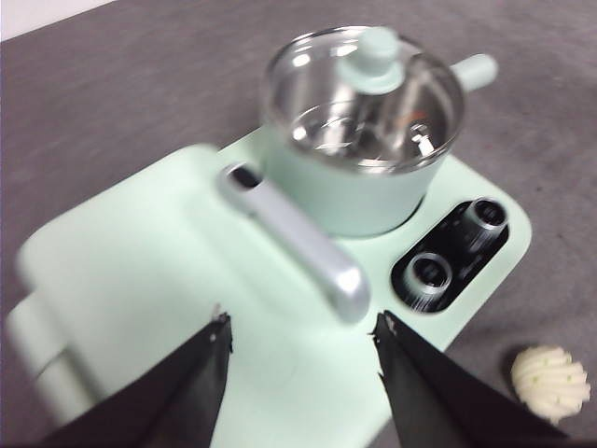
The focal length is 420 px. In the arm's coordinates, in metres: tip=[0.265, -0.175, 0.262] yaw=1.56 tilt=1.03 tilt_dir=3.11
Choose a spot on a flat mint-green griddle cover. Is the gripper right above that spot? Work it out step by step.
Flat mint-green griddle cover: at (140, 279)
Where the gripper would land: (303, 441)
Error right in the picture ~ -0.110 m
Error up in the picture ~ 0.098 m
Picture right, in the arm's axes = (cos(yaw), sin(yaw)) = (cos(1.56), sin(1.56)) = (0.011, 1.000)
Picture up, in the arm's axes = (-sin(yaw), cos(yaw)) = (-1.000, 0.011)
Move = error right * picture right + error up * picture up = -0.110 * (0.011, 1.000) + 0.098 * (-1.000, 0.011) = (-0.099, -0.109) m
New position = tip + move = (0.265, -0.175) + (-0.099, -0.109) = (0.166, -0.284) m
Length of the move = sqrt((-0.099)**2 + (-0.109)**2) = 0.147 m
Lined up (within 0.02 m)? 0.147 >= 0.02, so no
